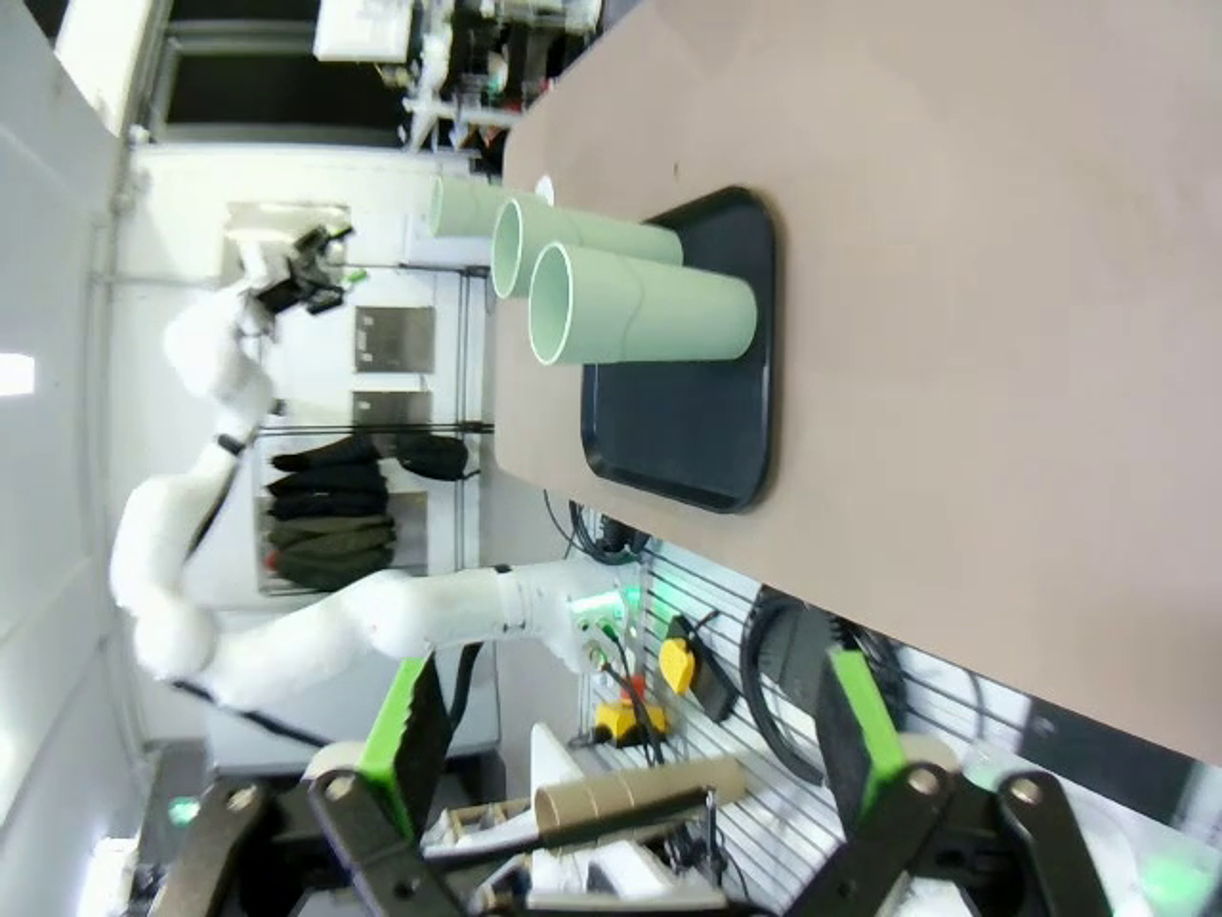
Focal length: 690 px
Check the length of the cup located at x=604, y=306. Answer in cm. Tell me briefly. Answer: Looks like 17.2cm.
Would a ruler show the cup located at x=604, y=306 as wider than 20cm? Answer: no
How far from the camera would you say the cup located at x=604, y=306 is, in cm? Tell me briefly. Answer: 44.9cm.
